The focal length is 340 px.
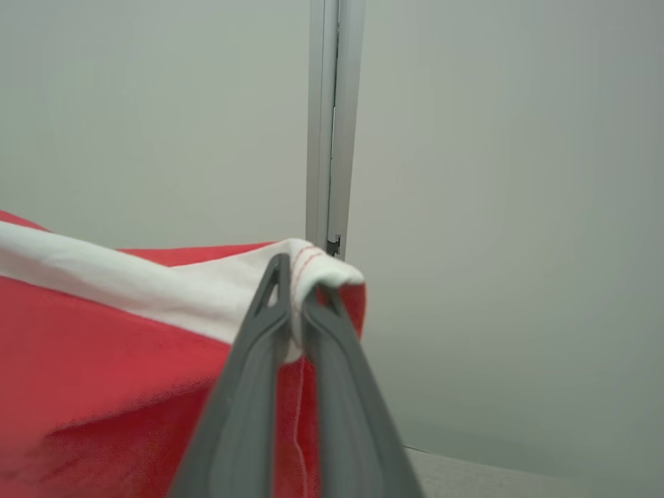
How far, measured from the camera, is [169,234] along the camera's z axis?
0.615 meters

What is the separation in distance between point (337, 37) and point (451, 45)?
0.148 meters

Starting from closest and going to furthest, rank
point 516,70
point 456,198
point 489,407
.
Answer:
point 516,70
point 456,198
point 489,407

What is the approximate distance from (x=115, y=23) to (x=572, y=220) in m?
0.738

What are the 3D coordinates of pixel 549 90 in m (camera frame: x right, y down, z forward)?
(0.270, -0.197, 0.434)

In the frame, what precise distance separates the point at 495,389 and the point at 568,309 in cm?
18.5

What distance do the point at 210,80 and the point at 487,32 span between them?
0.384m

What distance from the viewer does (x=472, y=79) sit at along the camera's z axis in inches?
17.50

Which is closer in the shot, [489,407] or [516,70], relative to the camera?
[516,70]

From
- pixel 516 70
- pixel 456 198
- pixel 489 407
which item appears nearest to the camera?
pixel 516 70

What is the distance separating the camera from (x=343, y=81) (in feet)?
1.550

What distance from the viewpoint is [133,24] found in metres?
0.483

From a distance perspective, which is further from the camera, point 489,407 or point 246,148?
point 489,407

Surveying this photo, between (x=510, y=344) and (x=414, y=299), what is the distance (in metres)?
0.170

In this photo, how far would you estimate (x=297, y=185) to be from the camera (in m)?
0.538

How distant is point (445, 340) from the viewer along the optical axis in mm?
593

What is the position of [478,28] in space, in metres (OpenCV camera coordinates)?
(0.180, -0.272, 0.423)

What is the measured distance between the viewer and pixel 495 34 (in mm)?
422

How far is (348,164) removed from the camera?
0.512 metres

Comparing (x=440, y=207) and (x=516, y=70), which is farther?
(x=440, y=207)

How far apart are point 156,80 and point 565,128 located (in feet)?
1.942

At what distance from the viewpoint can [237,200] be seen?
0.565 metres

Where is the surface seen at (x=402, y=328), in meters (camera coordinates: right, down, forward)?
(0.121, 0.136, 0.599)
